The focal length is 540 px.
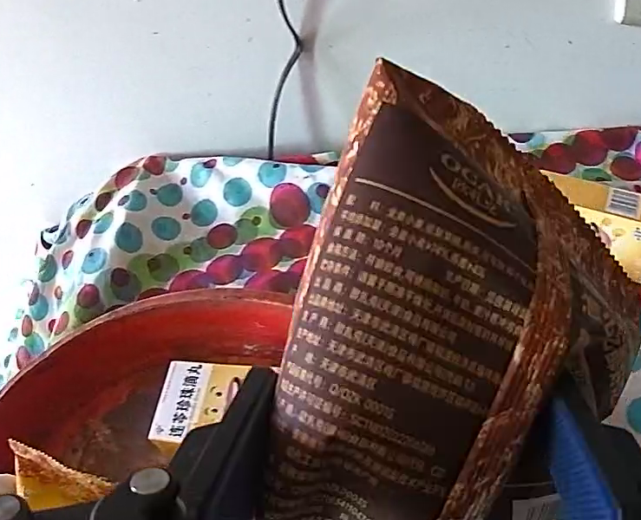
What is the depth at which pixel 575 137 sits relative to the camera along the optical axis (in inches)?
15.42

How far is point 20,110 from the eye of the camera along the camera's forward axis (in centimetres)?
45.2

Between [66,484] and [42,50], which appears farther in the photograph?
[42,50]

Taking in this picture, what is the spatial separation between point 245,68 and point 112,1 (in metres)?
0.128

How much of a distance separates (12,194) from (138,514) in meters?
0.575

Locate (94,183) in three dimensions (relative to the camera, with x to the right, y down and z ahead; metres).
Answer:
(-0.234, -0.074, 0.506)

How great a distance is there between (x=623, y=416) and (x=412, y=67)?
0.289 m

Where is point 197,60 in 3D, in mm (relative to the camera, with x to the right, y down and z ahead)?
(-104, -159, 402)

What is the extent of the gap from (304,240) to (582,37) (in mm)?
265

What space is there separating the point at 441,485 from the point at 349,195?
0.191 feet

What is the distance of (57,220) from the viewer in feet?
1.802

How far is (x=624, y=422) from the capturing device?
0.245m

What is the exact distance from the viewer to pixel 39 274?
1.452 ft

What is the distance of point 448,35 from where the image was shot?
0.362m

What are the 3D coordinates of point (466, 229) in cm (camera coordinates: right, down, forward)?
(2.6, -0.5, 9.3)

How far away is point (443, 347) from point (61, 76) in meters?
0.457

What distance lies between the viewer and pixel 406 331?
9.2 cm

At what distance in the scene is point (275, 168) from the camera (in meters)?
0.412

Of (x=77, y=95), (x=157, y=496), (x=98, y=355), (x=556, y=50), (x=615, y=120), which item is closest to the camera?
(x=157, y=496)

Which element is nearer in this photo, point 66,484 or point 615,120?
point 66,484

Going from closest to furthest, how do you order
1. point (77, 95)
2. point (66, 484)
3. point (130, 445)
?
1. point (66, 484)
2. point (130, 445)
3. point (77, 95)

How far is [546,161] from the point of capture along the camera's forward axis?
400 millimetres

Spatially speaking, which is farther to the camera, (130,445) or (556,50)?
(556,50)
